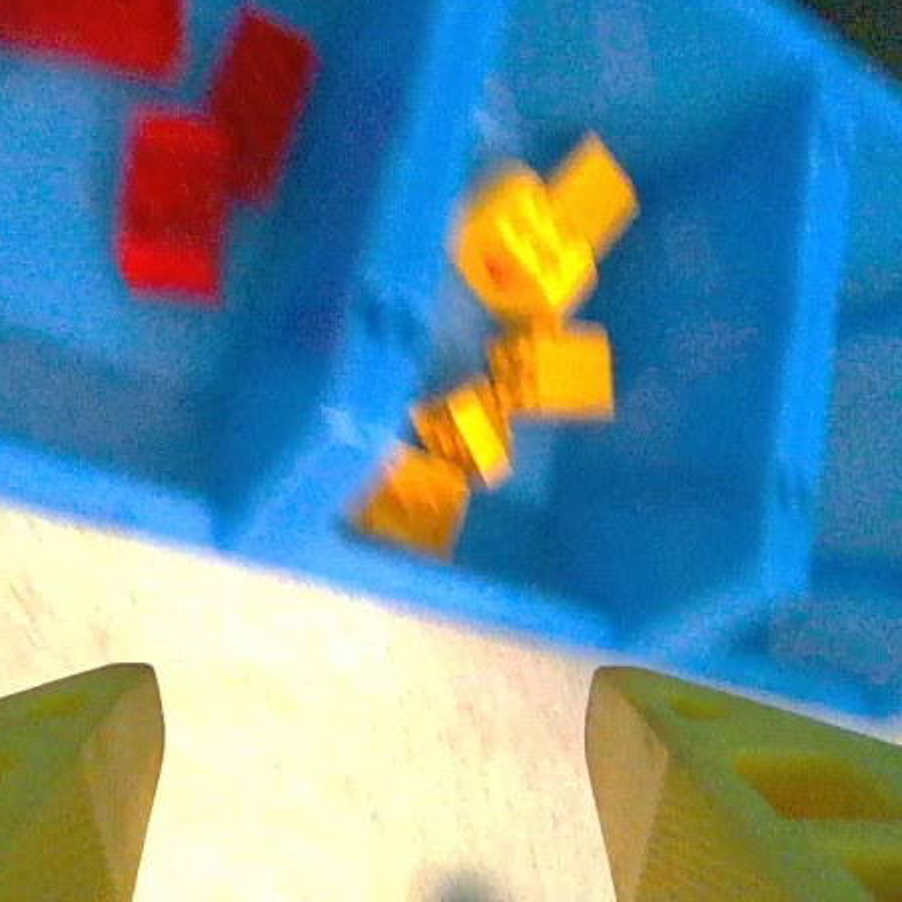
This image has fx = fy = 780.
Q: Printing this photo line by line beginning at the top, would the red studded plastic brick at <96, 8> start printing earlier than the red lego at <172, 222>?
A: yes
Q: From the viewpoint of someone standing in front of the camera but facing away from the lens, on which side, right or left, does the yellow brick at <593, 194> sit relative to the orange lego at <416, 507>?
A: right
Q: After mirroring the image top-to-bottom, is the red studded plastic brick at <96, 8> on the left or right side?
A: left
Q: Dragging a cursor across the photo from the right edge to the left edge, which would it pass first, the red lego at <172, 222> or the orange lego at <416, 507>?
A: the orange lego
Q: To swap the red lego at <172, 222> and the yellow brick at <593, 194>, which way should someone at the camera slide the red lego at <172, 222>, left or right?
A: right
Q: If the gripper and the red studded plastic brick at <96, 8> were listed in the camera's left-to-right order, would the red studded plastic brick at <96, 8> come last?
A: no
